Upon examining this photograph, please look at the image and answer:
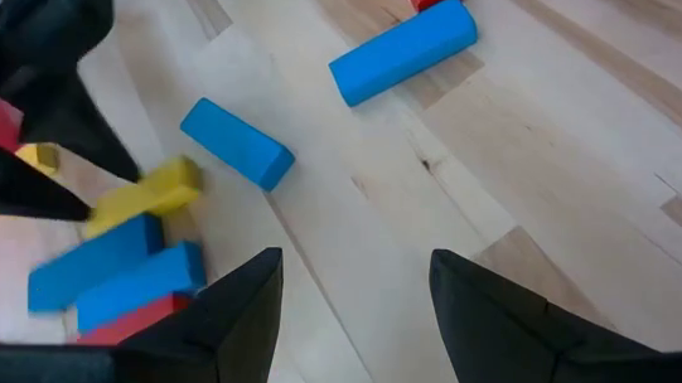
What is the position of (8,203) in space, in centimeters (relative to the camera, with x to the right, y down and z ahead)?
(-16.8, 0.6, 19.6)

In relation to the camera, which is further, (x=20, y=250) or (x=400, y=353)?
(x=20, y=250)

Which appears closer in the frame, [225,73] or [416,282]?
[416,282]

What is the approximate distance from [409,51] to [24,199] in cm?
21.4

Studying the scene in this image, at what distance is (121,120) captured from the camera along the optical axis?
11.28 inches

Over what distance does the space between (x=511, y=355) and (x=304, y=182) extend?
0.525ft

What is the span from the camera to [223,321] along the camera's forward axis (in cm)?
6.4

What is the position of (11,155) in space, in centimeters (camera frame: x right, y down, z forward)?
(-17.9, -2.0, 21.2)

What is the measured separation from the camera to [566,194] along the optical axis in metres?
0.176

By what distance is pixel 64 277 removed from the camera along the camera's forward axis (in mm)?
227

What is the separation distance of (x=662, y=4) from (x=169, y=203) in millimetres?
266

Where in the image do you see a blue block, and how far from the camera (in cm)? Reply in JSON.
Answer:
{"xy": [237, 142], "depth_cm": 22.5}

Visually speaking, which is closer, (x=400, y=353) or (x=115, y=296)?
(x=400, y=353)

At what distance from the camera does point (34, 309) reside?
0.227 metres

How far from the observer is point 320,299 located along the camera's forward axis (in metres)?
0.193

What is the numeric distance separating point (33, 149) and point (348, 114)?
0.234 metres

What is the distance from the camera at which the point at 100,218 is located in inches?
9.34

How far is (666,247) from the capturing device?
0.158 m
